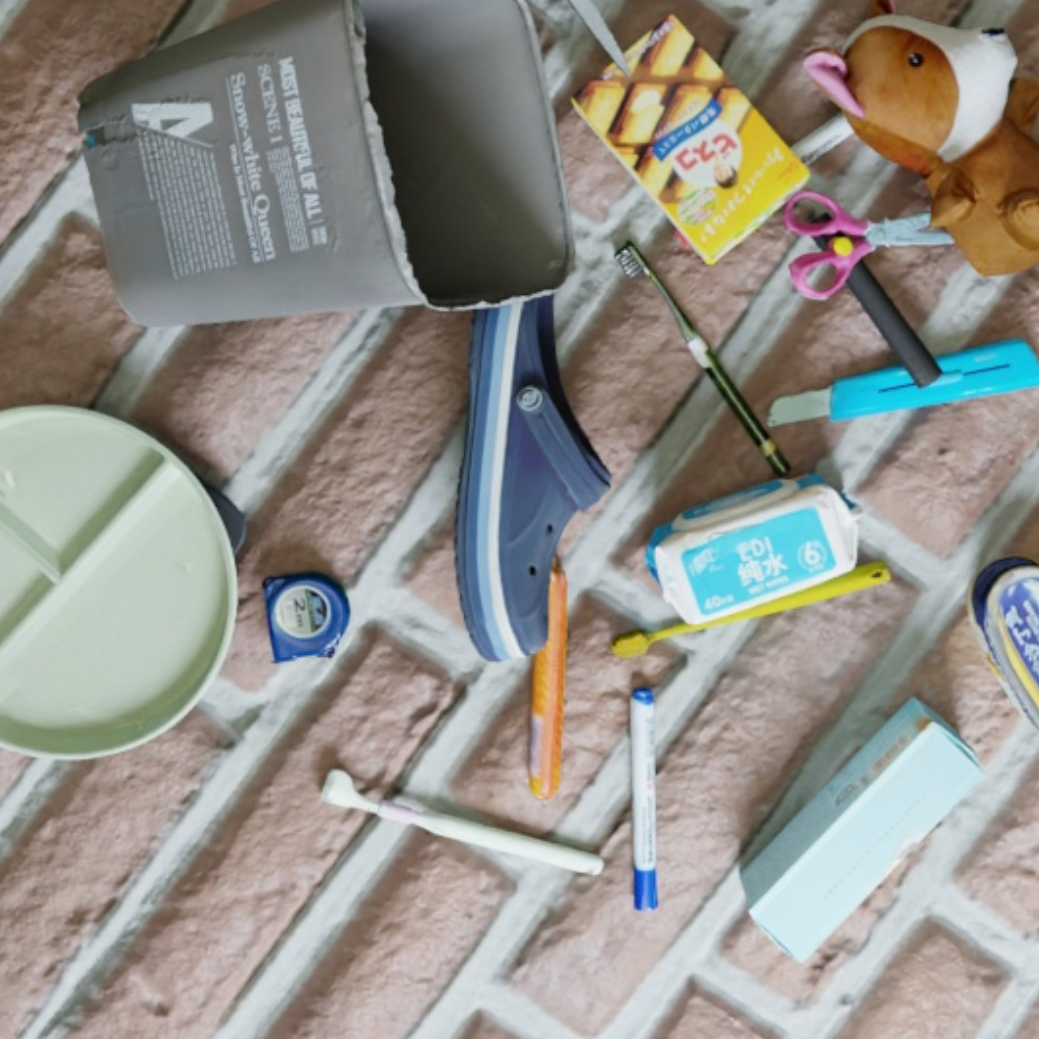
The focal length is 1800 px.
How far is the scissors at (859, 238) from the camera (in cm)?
116.3
